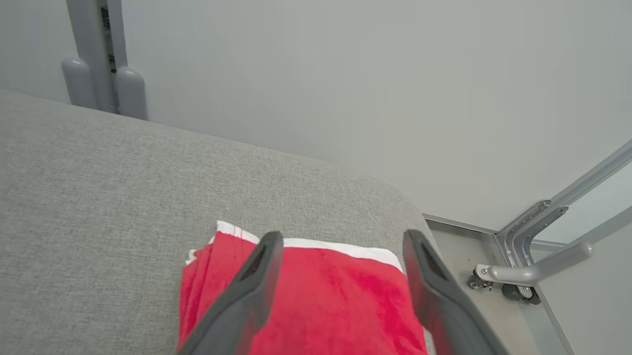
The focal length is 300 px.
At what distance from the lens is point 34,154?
0.217 meters

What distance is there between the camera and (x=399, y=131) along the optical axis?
622 mm

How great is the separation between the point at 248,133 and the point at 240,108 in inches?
2.39

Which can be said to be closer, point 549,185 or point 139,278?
point 139,278

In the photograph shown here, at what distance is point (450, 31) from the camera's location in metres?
0.472

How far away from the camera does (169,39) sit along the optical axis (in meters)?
0.479

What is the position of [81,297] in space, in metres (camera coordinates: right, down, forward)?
(-0.127, 0.065, 0.167)

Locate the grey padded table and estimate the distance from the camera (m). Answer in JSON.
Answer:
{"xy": [71, 213], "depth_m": 0.197}

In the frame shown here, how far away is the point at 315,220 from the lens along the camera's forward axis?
0.907 ft

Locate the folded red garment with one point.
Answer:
(338, 335)

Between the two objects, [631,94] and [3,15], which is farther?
[631,94]

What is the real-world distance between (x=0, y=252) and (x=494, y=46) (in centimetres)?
62.4

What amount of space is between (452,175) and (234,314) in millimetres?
743

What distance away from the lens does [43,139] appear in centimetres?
22.9

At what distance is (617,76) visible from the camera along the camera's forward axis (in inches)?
20.40

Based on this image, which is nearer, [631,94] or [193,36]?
[193,36]

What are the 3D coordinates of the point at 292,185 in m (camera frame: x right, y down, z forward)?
(-0.023, 0.008, 0.299)

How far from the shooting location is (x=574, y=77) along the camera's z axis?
0.524 metres

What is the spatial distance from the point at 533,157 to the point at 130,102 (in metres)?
0.853
